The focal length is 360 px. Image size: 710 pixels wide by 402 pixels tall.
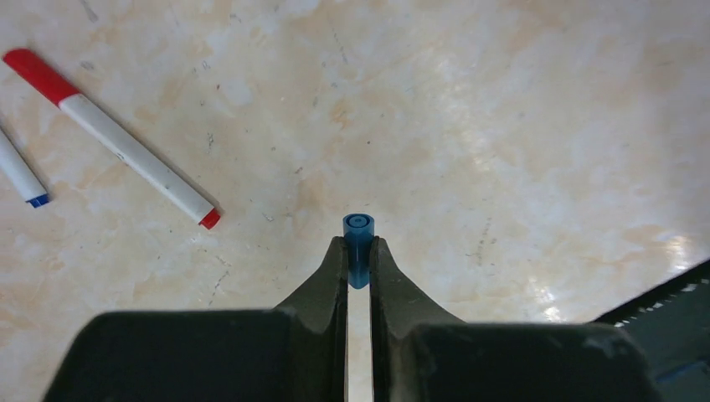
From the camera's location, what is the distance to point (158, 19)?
178 millimetres

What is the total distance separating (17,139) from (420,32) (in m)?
0.219

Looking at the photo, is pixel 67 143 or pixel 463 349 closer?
pixel 463 349

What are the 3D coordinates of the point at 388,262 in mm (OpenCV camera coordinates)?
(9, 19, 113)

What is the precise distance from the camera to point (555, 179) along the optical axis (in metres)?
0.221

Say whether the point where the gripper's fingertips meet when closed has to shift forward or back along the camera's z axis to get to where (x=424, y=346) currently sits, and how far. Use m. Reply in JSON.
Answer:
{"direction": "back", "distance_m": 0.111}

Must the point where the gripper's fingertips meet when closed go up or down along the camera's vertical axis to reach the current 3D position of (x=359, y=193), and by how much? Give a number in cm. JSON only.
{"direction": "up", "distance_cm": 2.4}

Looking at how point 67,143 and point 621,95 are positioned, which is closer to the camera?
point 67,143

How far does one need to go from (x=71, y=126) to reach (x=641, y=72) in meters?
0.318

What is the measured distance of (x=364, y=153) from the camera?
206mm

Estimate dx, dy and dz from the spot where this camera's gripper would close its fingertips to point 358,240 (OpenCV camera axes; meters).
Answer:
(-0.001, -0.004, -0.012)

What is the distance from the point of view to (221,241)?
211 mm

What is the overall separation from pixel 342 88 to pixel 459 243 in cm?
11.7

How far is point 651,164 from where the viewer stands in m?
0.224

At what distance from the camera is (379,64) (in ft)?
0.635

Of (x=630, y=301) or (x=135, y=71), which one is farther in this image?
(x=630, y=301)

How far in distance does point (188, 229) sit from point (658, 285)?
0.312 m

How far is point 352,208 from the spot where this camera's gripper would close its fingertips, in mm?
66

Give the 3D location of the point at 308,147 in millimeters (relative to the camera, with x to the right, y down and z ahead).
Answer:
(-29, -30, 202)

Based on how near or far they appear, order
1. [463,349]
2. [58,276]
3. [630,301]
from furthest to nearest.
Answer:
[630,301] → [58,276] → [463,349]

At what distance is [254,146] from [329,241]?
70mm

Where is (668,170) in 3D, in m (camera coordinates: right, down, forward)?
(0.195, -0.019, 0.226)

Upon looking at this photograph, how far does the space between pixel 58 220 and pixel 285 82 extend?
0.149 metres

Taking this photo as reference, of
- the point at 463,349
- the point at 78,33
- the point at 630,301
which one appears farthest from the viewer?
the point at 630,301

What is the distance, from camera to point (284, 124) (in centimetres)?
19.7

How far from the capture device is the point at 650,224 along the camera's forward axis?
23.5 cm

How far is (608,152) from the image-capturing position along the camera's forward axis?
0.719 ft
